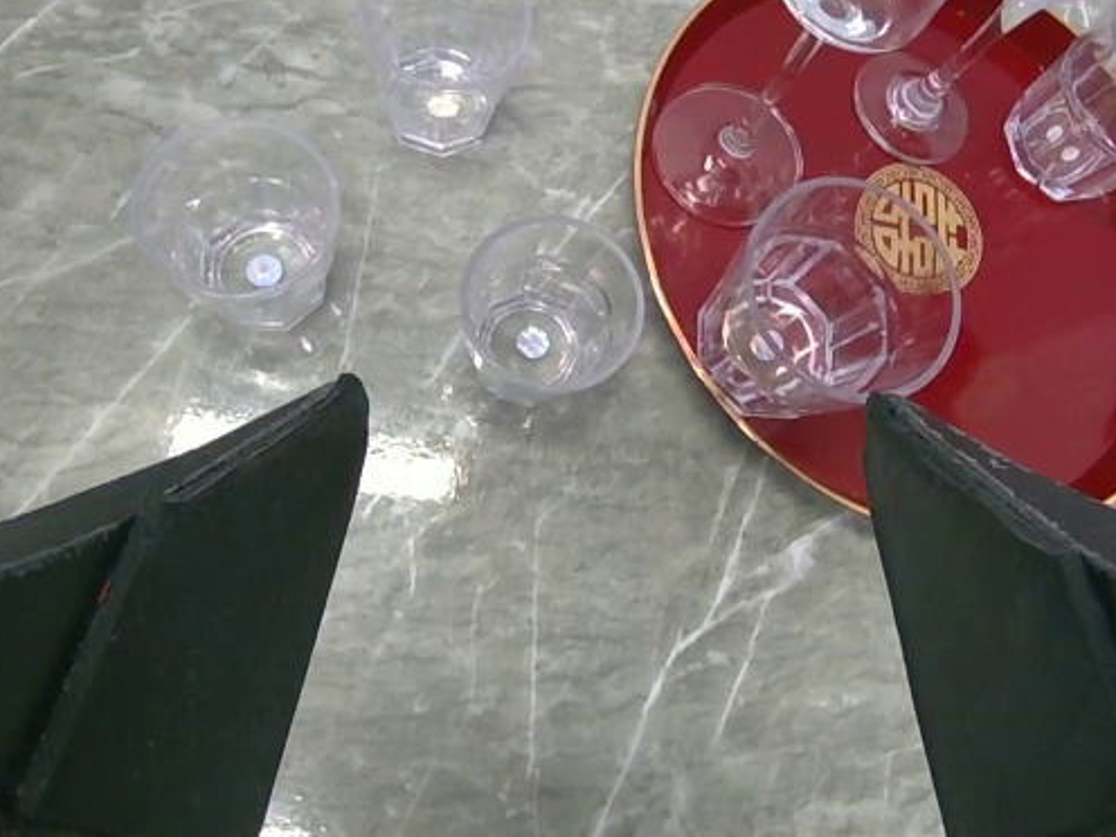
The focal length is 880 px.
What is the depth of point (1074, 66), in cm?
41.2
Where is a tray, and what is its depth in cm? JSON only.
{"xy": [1072, 374], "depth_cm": 43.3}
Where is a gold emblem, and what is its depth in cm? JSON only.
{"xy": [892, 250], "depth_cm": 35.3}
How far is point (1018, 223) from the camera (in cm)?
45.3
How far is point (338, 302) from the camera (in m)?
0.35
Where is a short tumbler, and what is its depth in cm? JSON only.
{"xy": [232, 196], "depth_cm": 35.1}
